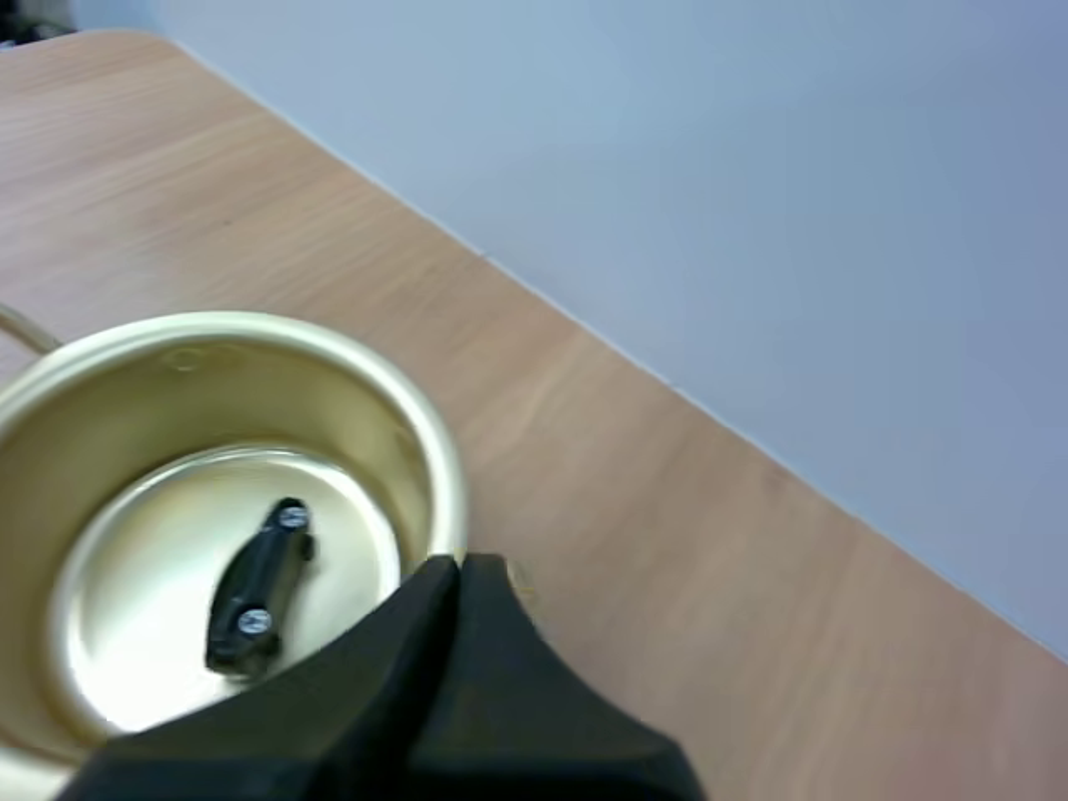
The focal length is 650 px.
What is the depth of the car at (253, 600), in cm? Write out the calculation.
Physical span ≈ 6.8 cm
Endpoints: (228, 673), (290, 498)
Span in the image = √((290 − 228)² + (673 − 498)²) = 186 px
Distance from the camera = focal length × physical span ÷ span in the image = 650 × 6.8 ÷ 186 = 23.8 cm
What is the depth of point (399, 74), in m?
0.343
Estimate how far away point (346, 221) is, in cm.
38.7
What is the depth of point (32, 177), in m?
0.361
